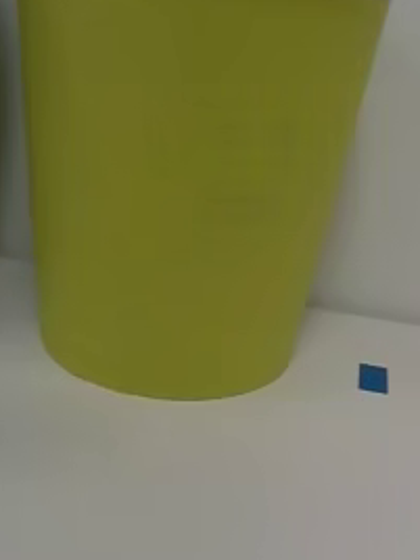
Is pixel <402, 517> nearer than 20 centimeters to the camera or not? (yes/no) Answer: No
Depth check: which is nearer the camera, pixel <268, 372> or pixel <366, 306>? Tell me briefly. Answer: Pixel <268, 372>.
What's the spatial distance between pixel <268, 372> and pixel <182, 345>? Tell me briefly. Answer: About 6.7 centimeters.
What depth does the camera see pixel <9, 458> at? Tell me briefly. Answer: 39.8 centimeters.
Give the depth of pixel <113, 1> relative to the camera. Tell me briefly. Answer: Looks like 37.7 centimeters.
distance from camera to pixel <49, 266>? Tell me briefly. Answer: Its depth is about 47.3 centimeters.
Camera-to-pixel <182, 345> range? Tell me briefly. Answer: It's 45.2 centimeters away.
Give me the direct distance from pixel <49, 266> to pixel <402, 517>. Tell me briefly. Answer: About 23.6 centimeters apart.
